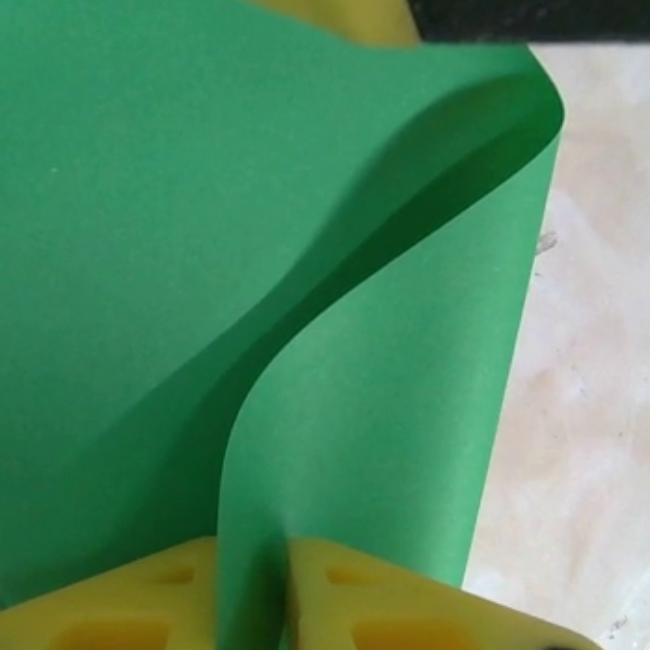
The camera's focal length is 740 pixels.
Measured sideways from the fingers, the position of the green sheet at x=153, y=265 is 1.3 cm to the left.
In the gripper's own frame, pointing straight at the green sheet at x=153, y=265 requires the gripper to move up.
